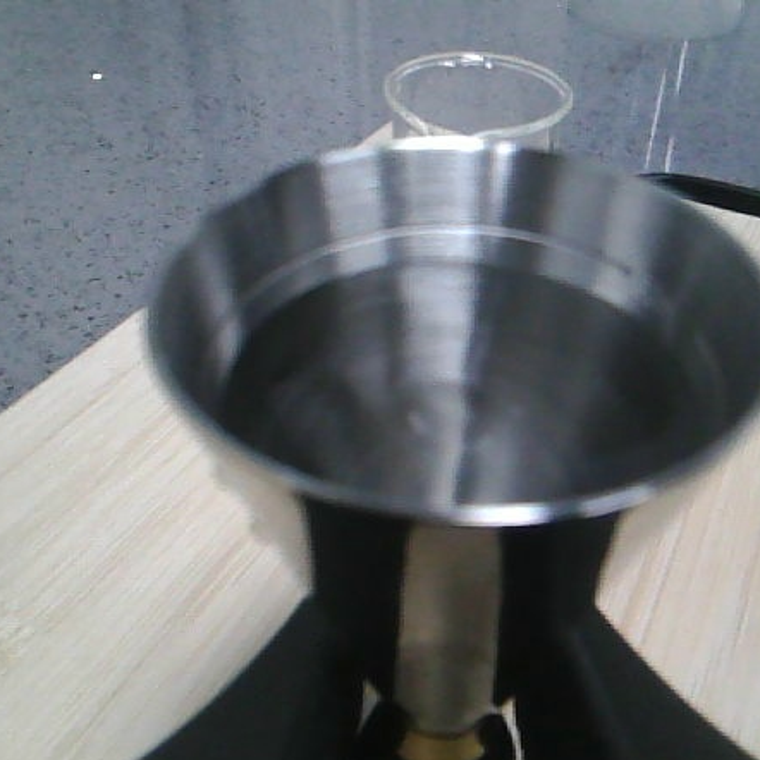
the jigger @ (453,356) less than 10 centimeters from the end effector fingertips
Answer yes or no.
yes

